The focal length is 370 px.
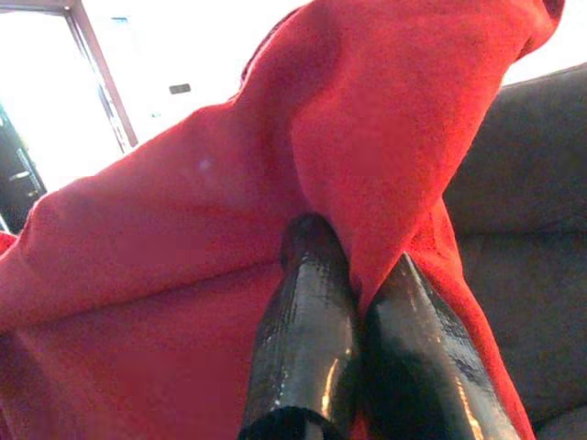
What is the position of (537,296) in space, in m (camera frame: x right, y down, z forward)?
(0.338, 0.113, 0.504)

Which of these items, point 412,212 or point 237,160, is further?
point 237,160

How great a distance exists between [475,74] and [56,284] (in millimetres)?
133

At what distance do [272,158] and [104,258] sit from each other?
64 millimetres

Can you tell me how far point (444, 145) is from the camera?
6.5cm

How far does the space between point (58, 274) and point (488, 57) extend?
0.439 feet

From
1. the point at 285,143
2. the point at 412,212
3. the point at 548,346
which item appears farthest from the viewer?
the point at 548,346

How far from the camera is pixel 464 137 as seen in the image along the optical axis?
0.067m

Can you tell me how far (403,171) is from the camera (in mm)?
64

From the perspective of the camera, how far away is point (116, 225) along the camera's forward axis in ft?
0.366

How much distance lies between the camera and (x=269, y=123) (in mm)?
92

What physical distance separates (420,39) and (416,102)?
0.015 metres

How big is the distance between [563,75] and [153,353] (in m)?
0.550

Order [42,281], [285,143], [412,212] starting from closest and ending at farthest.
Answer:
[412,212] → [285,143] → [42,281]

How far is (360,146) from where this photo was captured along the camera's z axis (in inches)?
2.72

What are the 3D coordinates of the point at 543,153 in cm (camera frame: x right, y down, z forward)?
(32.6, -8.0, 47.5)

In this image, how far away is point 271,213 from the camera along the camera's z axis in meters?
0.097

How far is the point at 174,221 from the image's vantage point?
0.107 m

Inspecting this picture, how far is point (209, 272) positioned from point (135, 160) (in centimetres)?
4.0

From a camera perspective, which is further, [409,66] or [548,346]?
[548,346]

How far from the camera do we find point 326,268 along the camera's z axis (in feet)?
0.205

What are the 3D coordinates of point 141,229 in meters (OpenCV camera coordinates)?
(-0.045, 0.004, 0.110)
